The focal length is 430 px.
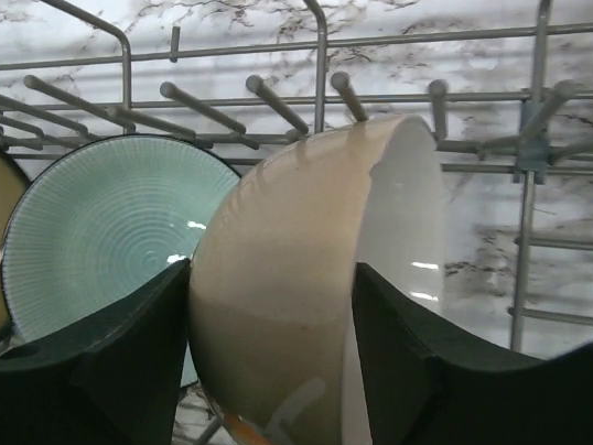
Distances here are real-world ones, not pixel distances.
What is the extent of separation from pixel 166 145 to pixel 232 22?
118mm

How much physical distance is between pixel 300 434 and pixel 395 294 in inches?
1.60

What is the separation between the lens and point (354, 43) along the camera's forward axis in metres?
0.229

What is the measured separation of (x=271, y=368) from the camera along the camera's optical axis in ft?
0.336

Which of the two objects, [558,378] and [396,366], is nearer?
[558,378]

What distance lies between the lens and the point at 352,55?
0.759ft

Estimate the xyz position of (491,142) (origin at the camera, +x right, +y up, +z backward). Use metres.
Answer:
(0.096, 0.039, -0.212)

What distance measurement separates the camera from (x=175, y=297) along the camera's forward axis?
12.2cm

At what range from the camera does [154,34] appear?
0.271 m

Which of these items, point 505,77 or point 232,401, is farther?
point 505,77

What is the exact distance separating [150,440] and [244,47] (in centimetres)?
21.3

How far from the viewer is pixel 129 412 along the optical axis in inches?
3.52

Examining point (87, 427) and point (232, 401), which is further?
point (232, 401)

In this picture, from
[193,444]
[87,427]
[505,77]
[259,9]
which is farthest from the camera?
[193,444]

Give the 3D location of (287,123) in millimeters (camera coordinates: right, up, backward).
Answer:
(-5, 56, -245)

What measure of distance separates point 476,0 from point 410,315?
0.604ft

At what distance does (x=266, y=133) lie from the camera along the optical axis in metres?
0.250

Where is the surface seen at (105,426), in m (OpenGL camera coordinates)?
(-0.035, -0.037, -0.078)

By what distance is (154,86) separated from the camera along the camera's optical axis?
27.4 cm

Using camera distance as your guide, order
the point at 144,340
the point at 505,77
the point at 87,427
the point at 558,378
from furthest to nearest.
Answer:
the point at 505,77 > the point at 144,340 > the point at 87,427 > the point at 558,378

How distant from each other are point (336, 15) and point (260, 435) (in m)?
0.210

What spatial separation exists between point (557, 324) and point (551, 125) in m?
0.095

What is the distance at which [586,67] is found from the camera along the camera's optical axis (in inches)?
7.74
